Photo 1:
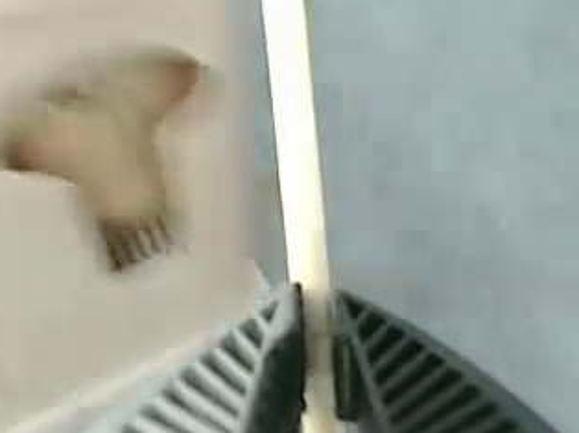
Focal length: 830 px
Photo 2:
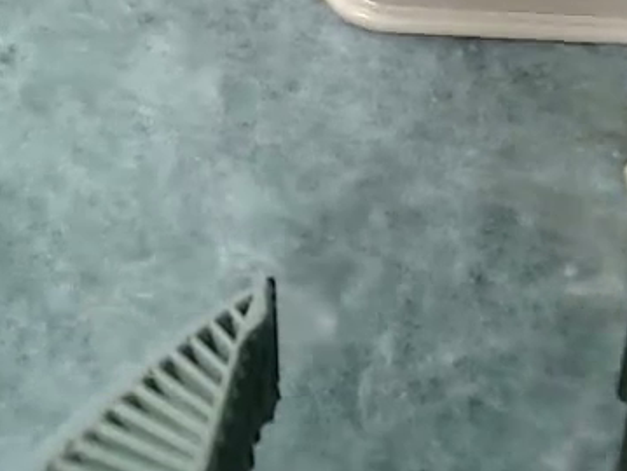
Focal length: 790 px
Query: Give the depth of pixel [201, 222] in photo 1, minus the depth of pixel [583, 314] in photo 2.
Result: 4.6 centimetres.
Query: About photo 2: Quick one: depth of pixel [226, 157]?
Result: 18.4 centimetres.
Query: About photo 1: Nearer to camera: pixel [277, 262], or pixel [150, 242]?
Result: Pixel [150, 242].
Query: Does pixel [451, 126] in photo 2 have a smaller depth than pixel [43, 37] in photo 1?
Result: No.
